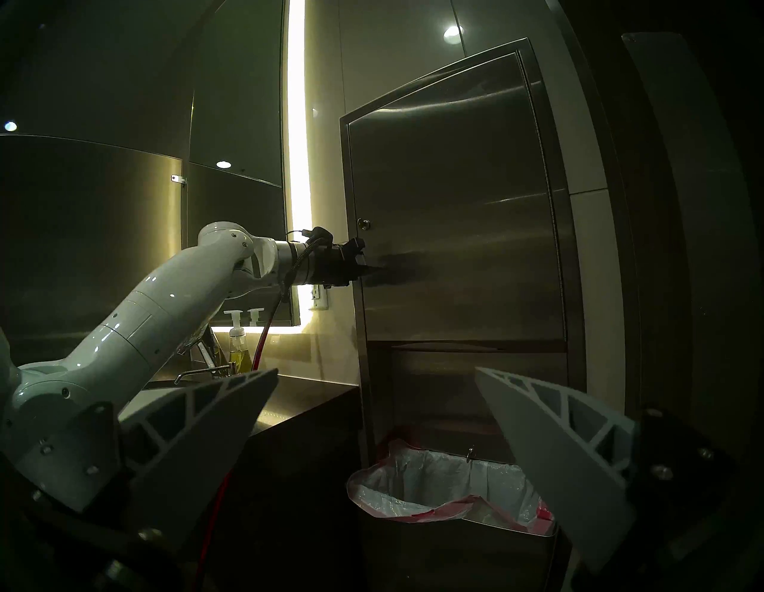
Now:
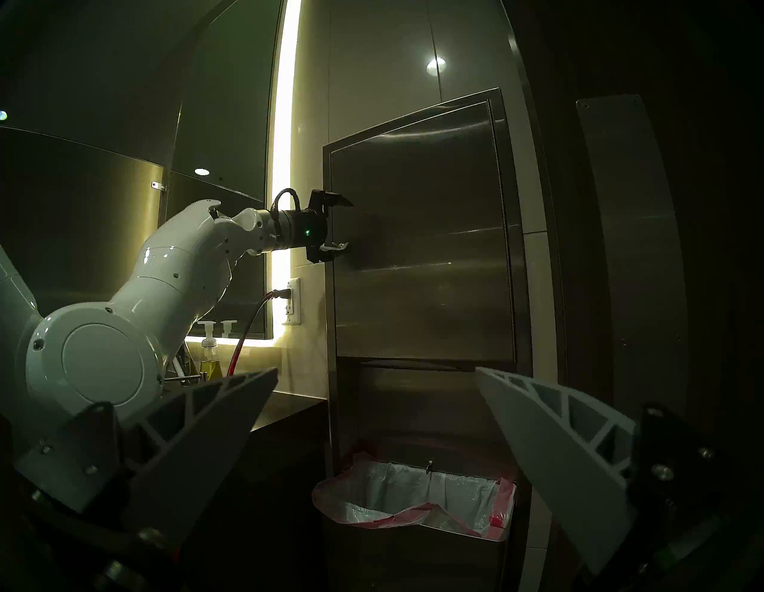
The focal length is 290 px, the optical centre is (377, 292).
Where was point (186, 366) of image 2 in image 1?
[216, 356]
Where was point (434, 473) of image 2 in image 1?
[475, 462]
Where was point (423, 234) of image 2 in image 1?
[455, 203]
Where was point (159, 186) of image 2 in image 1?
[179, 180]
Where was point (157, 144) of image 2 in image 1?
[172, 138]
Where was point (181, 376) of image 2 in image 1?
[210, 367]
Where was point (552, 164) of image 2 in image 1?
[608, 104]
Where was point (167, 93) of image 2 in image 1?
[179, 86]
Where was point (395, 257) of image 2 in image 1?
[425, 231]
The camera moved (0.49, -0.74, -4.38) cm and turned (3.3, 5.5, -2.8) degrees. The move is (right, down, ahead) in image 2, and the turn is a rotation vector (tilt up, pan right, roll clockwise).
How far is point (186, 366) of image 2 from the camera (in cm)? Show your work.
Match in image 1: (216, 356)
Lens distortion: too large to triangulate
Estimated depth ≈ 78.3 cm
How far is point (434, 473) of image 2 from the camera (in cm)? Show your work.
Match in image 1: (475, 462)
Lens distortion: too large to triangulate
Estimated depth ≈ 61.4 cm
